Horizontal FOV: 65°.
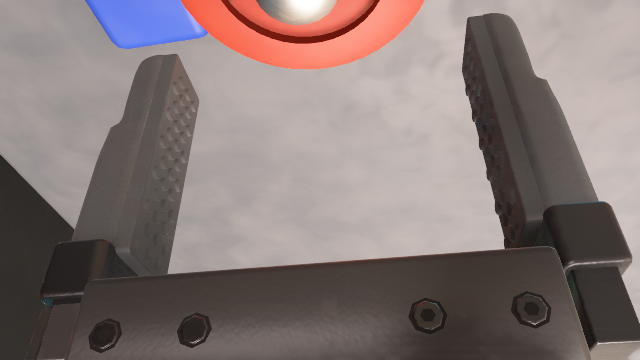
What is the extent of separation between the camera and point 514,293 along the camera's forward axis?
6.6cm

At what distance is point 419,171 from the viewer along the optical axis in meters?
0.390

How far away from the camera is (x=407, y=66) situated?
30.8 cm

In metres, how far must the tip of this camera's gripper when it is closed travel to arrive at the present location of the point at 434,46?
0.187

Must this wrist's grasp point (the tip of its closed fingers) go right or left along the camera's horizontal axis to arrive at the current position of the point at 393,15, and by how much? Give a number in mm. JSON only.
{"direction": "right", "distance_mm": 24}

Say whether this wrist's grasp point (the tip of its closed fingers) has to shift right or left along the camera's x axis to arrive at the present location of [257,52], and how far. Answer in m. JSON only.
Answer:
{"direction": "left", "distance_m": 0.023}

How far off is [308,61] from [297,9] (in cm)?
3.4

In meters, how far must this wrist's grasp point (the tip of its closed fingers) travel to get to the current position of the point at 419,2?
0.058

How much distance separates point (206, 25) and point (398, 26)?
0.218 feet

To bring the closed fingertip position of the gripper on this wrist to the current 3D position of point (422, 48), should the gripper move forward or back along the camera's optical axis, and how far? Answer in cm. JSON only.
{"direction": "forward", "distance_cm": 17.0}

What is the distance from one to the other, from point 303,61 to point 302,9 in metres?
0.034

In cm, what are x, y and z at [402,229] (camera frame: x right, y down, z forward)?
(7.5, 4.5, 45.8)

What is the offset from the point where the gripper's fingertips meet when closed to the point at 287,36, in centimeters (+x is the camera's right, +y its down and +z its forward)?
(-1.2, -2.1, 5.3)

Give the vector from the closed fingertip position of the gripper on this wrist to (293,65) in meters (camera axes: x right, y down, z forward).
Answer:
(-0.010, -0.013, 0.062)

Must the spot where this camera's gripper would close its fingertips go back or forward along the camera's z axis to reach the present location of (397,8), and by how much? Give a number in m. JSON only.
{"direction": "forward", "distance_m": 0.038}

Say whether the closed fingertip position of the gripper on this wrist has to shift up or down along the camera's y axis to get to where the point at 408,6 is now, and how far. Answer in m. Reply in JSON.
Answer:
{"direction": "up", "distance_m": 0.027}

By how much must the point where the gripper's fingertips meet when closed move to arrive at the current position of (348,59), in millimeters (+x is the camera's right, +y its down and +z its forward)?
(10, -14, 59)

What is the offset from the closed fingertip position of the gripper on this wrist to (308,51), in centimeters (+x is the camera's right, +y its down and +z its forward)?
(-0.5, -1.6, 5.3)

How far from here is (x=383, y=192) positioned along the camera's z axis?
414mm

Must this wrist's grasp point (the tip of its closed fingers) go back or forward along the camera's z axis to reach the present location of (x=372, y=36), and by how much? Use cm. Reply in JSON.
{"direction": "forward", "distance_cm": 4.7}
